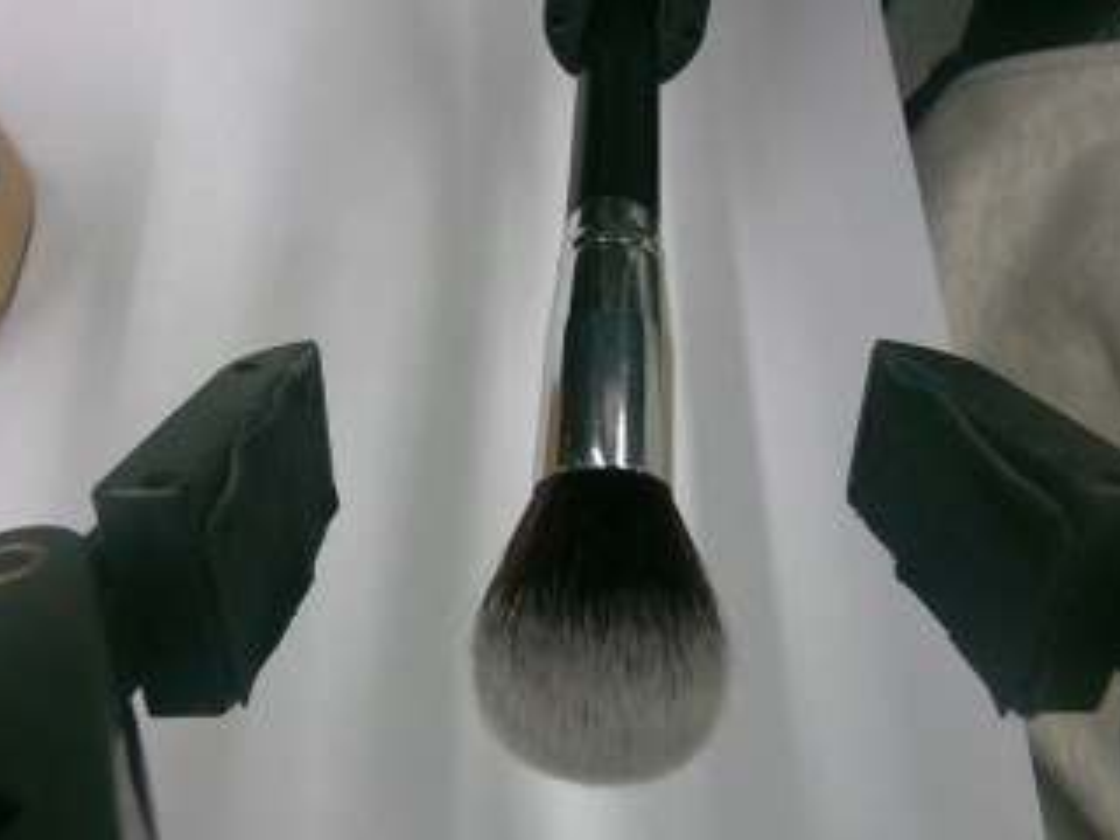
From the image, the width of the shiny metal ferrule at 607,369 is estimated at 1.7cm.
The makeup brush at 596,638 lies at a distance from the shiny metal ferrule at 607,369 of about 3.7cm.
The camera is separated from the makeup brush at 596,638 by 8.5cm.
